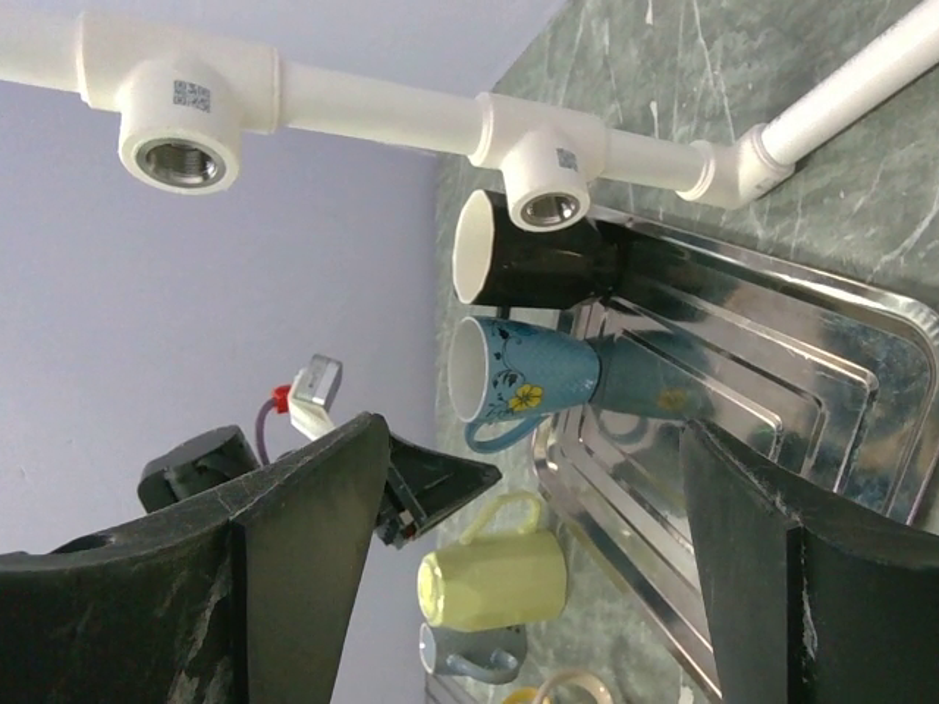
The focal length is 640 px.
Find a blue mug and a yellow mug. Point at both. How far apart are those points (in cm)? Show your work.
Blue mug: at (523, 370), depth ≈ 47.9 cm
Yellow mug: at (493, 580), depth ≈ 52.3 cm
Offset across the image ≈ 17.6 cm
Depth offset = 52.3 − 47.9 = 4.4 cm
Straight-line distance = √(offset across the image² + depth offset²) = √(17.6² + 4.4²) = 18.1 cm
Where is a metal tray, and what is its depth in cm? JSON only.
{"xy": [817, 360], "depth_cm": 33.4}
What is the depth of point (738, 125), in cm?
39.2
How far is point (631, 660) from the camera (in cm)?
46.5
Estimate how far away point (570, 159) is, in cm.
29.0
